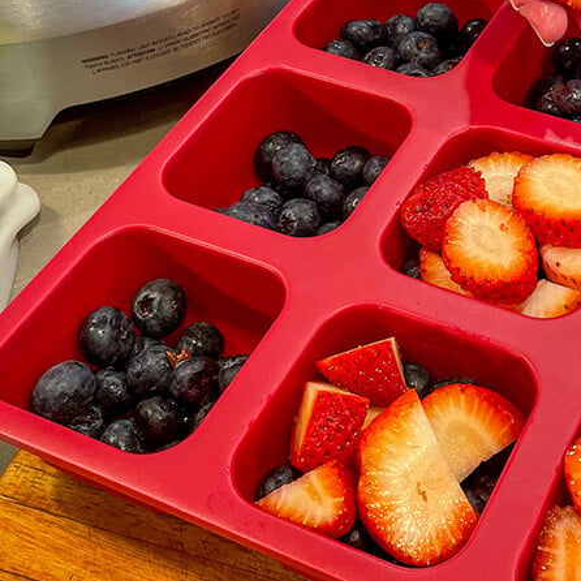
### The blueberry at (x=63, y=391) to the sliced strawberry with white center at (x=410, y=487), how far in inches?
3.8

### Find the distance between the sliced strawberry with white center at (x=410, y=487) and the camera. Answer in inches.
14.3

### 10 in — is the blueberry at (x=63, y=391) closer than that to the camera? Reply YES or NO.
NO

